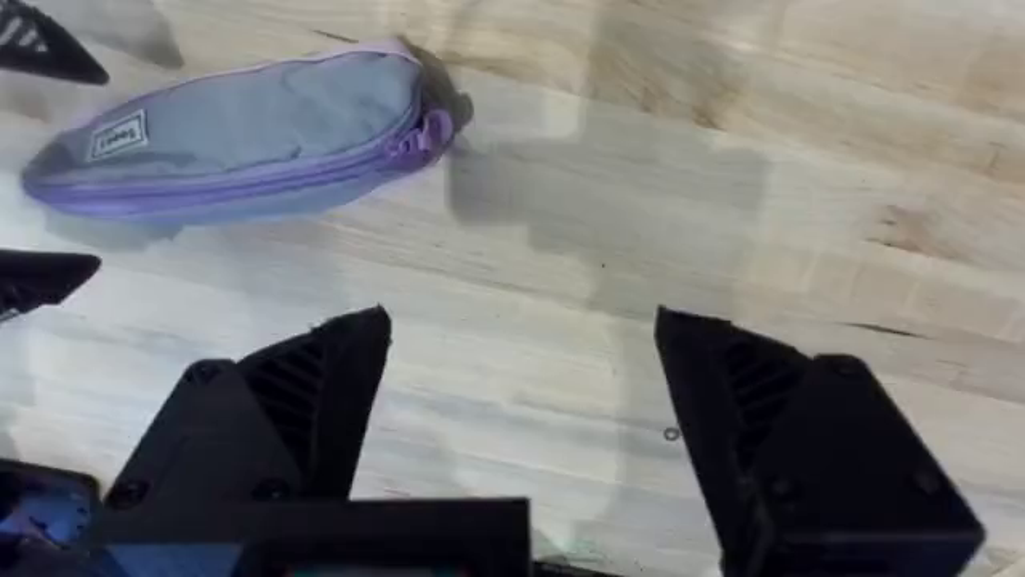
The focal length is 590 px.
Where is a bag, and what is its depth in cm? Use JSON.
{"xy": [276, 138], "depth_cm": 27.3}
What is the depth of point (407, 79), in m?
0.301
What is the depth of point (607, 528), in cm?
48.9
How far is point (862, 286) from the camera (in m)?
0.396
